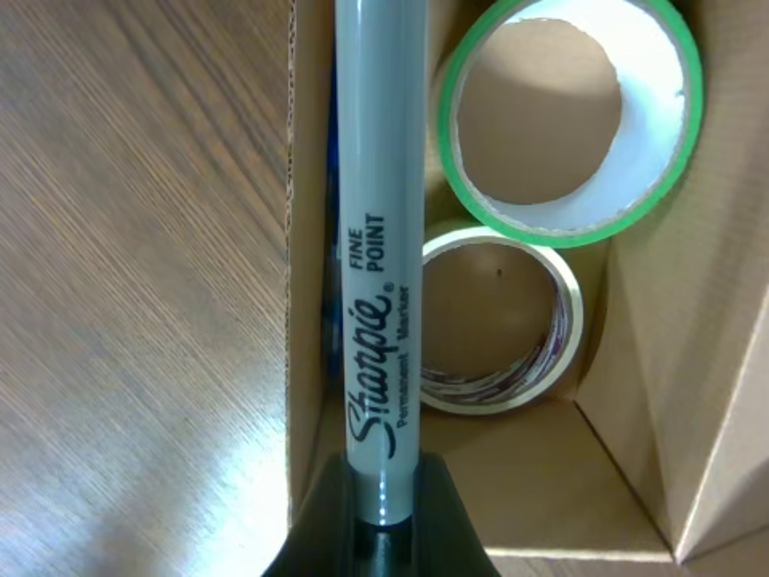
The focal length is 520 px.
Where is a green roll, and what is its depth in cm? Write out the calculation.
Pixel: (638, 29)
Endpoints: (438, 124), (699, 124)
Span in pixels = 699 - 438 = 261 px
True span ≈ 9.3 cm
Distance from the camera = focal length × true span / span in pixels = 520 × 9.3 / 261 = 18.5 cm
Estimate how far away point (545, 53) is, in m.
0.22
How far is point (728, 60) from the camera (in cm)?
17.6
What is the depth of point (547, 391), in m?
0.27
